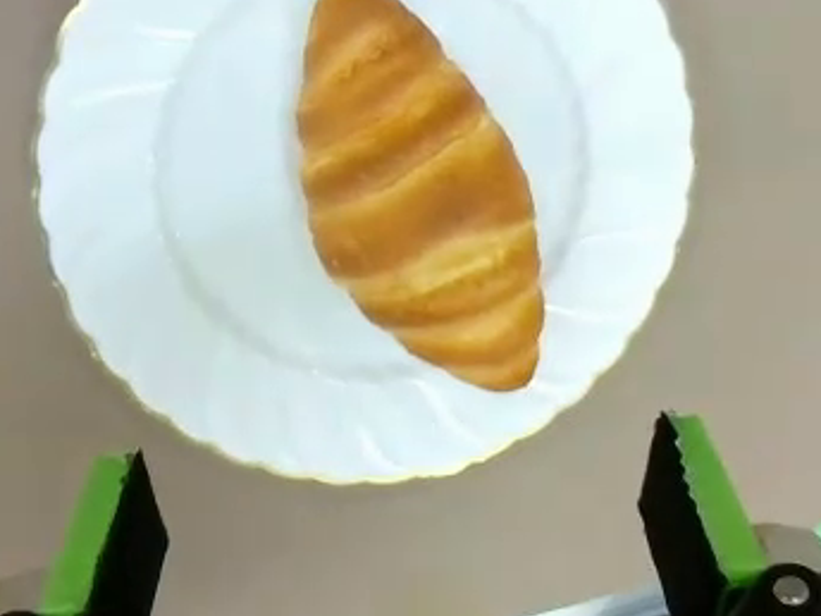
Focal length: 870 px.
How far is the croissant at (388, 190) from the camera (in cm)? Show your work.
True size ≈ 6.6 cm
Endpoints: (308, 205), (519, 167)
Size in pixels = sqrt((519 - 308)^2 + (205 - 167)^2) = 214 px
Depth = focal length * true size / size in pixels = 870 * 6.6 / 214 = 26.8 cm
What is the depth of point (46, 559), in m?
0.329
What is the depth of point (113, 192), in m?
0.277
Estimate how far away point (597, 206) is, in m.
0.298
